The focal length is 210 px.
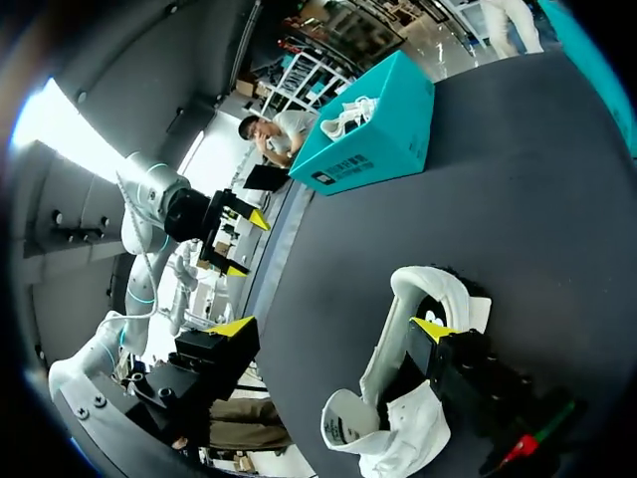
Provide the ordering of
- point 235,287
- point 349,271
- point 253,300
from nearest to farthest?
1. point 349,271
2. point 253,300
3. point 235,287

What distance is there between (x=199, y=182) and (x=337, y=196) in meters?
4.386

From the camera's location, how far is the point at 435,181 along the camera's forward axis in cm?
30.9

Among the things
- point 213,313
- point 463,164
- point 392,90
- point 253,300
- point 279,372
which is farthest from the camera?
point 213,313

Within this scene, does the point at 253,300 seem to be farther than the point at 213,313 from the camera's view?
No

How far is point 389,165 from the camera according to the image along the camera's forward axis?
36.3cm

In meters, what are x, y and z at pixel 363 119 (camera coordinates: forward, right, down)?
(0.468, 0.076, -0.326)

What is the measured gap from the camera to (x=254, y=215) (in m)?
0.309

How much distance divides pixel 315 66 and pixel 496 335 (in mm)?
3569

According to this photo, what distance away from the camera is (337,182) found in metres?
0.518

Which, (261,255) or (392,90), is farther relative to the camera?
(261,255)

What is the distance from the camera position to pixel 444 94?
0.344 metres

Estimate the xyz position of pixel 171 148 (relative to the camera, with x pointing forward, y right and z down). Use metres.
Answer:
(3.159, -3.537, -2.092)

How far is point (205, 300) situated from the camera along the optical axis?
3.951m

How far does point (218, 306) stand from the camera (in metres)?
3.638

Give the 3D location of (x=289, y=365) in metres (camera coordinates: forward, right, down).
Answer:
(0.471, -0.117, 0.315)

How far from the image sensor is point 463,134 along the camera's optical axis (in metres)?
0.279

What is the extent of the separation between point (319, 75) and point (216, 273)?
14.399 ft

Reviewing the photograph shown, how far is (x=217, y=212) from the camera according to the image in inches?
12.00

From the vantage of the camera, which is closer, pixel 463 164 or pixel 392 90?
pixel 463 164

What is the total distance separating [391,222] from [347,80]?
10.632ft

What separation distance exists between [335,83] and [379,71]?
3337 millimetres

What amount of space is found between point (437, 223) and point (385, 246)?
0.105m
